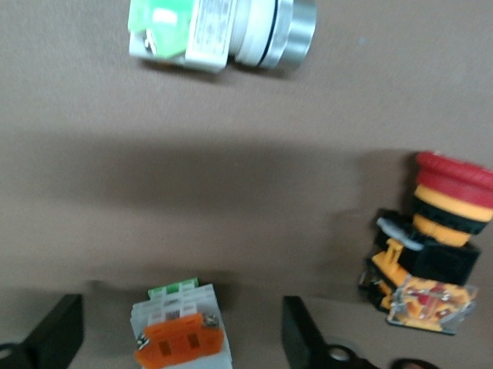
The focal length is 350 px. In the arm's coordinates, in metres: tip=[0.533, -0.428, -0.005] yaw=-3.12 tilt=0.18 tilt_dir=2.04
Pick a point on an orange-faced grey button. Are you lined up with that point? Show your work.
Orange-faced grey button: pixel (180, 338)
Going straight down, the gripper lands at: (183, 304)
Gap right in the picture: about -0.002 m
Gap up in the picture: about 0.000 m
Picture right, in the arm's axes = (cos(yaw), sin(yaw)) = (cos(-3.12), sin(-3.12)) = (-1.000, -0.022)
Picture up, in the arm's axes = (-sin(yaw), cos(yaw)) = (0.022, -1.000)
Move = gap right * picture right + gap up * picture up = -0.002 * (-1.000, -0.022) + 0.000 * (0.022, -1.000) = (0.002, 0.000) m
Goal = tip + move = (0.533, -0.428) + (0.002, 0.000) = (0.535, -0.428) m
Length of the move = sqrt(0.002^2 + 0.000^2) = 0.002 m
Lined up (within 0.02 m)? 0.002 < 0.02, so yes
